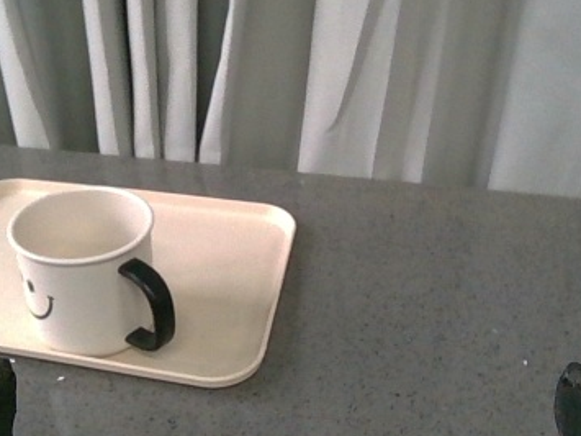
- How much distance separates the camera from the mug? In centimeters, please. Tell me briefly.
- 40.2 cm.
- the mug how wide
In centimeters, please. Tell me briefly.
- Looks like 8.5 cm.
